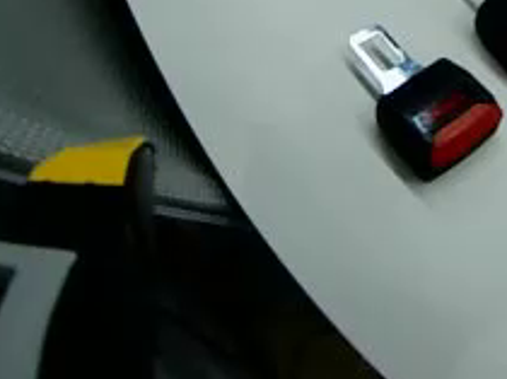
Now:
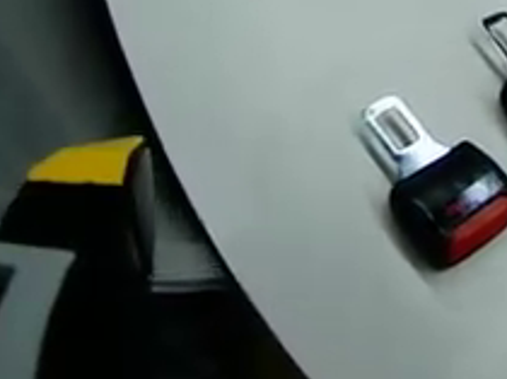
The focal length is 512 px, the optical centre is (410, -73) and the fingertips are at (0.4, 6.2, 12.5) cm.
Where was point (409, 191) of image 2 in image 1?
[392, 104]
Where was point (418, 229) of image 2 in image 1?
[402, 139]
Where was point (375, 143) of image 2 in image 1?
[360, 67]
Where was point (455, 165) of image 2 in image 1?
[435, 79]
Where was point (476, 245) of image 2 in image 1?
[458, 155]
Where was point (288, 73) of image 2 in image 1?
[280, 14]
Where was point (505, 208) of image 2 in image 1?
[482, 114]
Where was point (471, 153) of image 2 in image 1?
[450, 68]
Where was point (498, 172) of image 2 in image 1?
[475, 85]
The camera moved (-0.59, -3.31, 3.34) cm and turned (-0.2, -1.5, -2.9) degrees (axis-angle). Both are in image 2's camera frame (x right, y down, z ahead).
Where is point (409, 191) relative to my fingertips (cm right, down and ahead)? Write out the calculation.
Match in image 1: (392, 104)
Lens distortion: too large to triangulate
Depth by eye ≈ 20.5 cm
Right of the camera ≈ -0.1 cm
Down from the camera ≈ 11.7 cm
From the fingertips = (right, down, depth) - fingertips = (-0.1, 11.7, 20.5) - (0.4, 6.2, 12.5) = (-0.5, 5.5, 8.0) cm
Between the fingers? no
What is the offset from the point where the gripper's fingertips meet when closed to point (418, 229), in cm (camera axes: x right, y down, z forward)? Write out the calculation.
Match in image 1: (402, 139)
Lens distortion: too large to triangulate
Depth by eye ≈ 19.7 cm
Right of the camera ≈ 0.3 cm
Down from the camera ≈ 13.3 cm
From the fingertips = (right, down, depth) - fingertips = (0.3, 13.3, 19.7) - (0.4, 6.2, 12.5) = (-0.1, 7.1, 7.2) cm
Between the fingers? no
